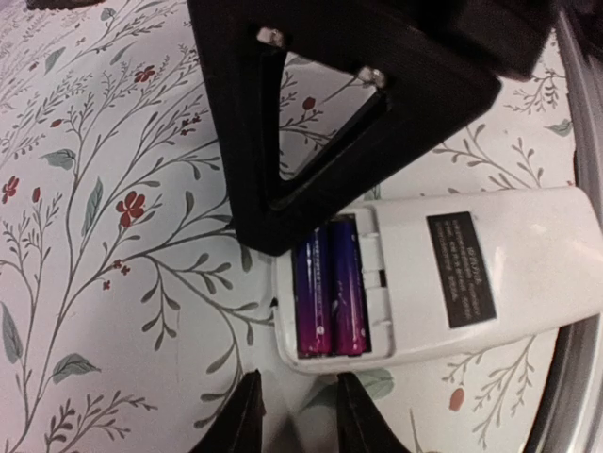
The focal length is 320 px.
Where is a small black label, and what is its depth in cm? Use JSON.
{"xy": [467, 294], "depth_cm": 8.8}
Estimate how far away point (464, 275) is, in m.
0.090
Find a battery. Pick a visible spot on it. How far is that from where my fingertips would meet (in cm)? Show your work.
Where the fingertips would meet: pixel (300, 385), depth ≈ 9.4 cm
Battery: pixel (311, 260), depth ≈ 9.7 cm
Forward = object depth - fingertip depth = 9.7 - 9.4 = 0.3 cm
Right of the fingertips ≈ 0.3 cm
Down from the fingertips ≈ -4.0 cm
Straight-line distance = sqrt(forward^2 + right^2 + down^2) = sqrt(0.3^2 + 0.3^2 + (-4.0)^2) = 4.0 cm
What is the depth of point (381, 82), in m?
0.060
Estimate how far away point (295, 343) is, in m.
0.091
